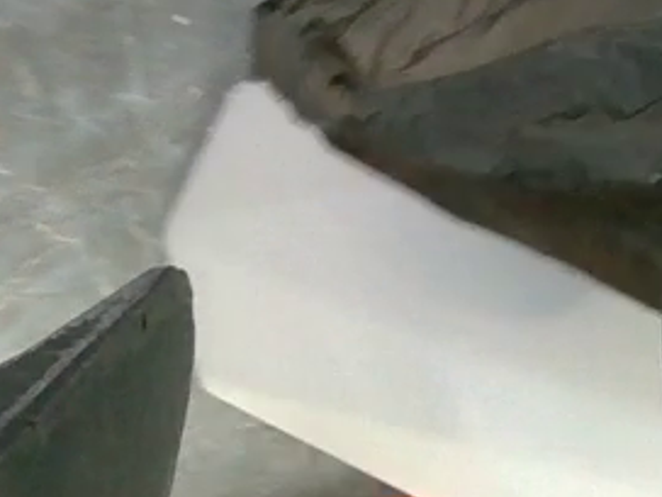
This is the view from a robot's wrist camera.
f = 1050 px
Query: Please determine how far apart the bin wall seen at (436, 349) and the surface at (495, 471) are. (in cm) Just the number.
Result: 4
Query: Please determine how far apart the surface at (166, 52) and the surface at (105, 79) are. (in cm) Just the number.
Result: 3
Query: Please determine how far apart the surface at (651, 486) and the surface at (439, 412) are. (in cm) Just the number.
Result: 7
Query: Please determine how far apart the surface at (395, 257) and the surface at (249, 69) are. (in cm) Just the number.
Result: 15
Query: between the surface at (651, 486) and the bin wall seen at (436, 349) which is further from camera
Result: bin wall seen at (436, 349)
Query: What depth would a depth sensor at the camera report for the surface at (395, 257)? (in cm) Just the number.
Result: 30
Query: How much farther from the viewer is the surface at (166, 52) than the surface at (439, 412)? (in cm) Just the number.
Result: 10
